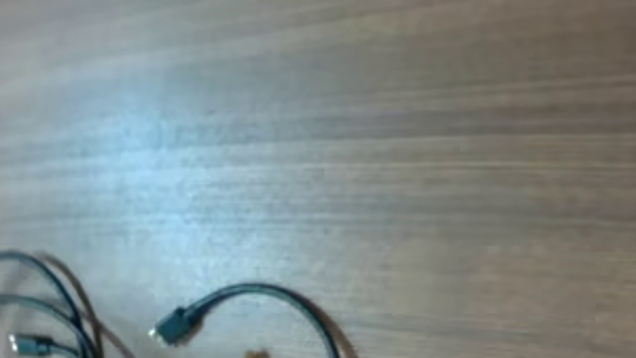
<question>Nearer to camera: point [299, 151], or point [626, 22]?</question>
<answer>Point [626, 22].</answer>
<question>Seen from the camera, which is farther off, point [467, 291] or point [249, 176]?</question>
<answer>Point [249, 176].</answer>
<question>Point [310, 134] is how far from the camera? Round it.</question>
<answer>39 cm.</answer>
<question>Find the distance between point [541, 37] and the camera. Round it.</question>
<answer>34 cm.</answer>
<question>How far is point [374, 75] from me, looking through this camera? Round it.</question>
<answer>37 cm.</answer>
